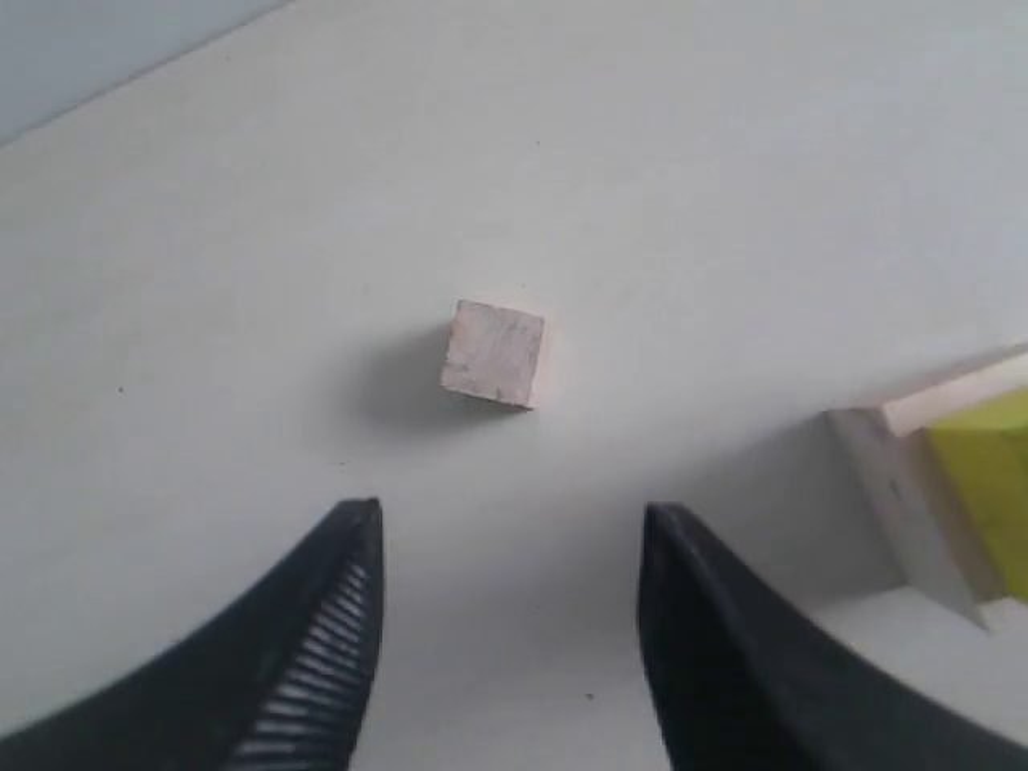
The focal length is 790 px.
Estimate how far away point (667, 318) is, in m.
0.357
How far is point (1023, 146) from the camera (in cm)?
34.2
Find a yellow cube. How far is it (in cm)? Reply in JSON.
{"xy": [980, 442], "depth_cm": 22.3}
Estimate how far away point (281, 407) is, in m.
0.382
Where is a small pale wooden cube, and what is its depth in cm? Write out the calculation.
Pixel: (490, 365)
Edges: (485, 397), (505, 308)
Size in pixels = sqrt((505 - 485)**2 + (397 - 308)**2) = 91 px
Actual size ~ 3.8 cm
Distance = focal length * actual size / size in pixels = 790 * 3.8 / 91 = 33.0 cm
